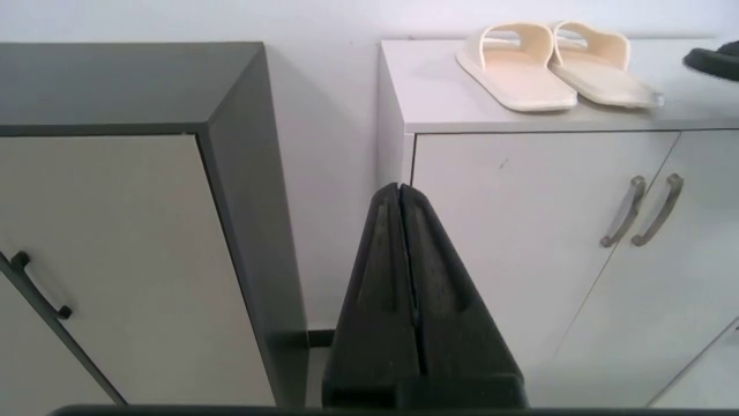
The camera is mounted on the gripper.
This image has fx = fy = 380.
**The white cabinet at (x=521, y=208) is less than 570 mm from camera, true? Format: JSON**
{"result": true}

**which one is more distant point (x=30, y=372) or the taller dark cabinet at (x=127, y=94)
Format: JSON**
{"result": "point (x=30, y=372)"}

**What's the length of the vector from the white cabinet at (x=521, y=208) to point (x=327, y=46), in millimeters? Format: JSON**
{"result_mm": 344}

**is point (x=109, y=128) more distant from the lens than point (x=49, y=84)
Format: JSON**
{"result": false}

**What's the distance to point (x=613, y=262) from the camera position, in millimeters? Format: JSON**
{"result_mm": 442}

